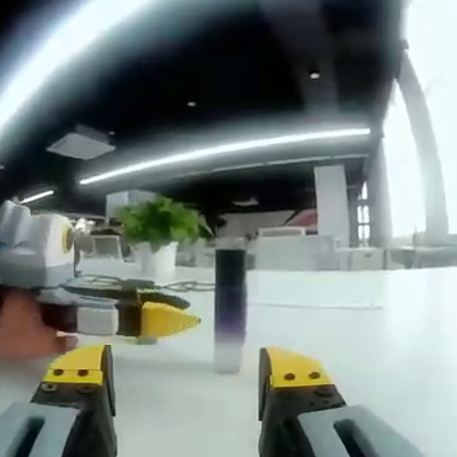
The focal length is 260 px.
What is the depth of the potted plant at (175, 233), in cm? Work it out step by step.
True size ~ 26.9 cm
Edge pixels: (133, 247), (201, 225)
Apparent size = sqrt((201 - 133)**2 + (247 - 225)**2) = 71 px
Depth = focal length * true size / apparent size = 260 * 26.9 / 71 = 98.5 cm
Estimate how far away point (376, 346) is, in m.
0.230
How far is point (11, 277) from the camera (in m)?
0.187
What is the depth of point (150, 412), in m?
0.155
